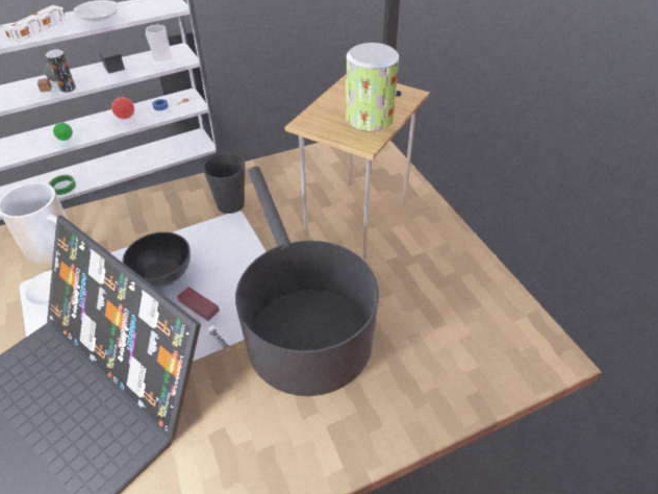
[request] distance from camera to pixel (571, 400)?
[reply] about 1472 millimetres
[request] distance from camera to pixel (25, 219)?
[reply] about 886 millimetres
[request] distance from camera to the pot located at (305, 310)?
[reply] about 874 millimetres
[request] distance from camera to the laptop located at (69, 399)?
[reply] about 761 millimetres
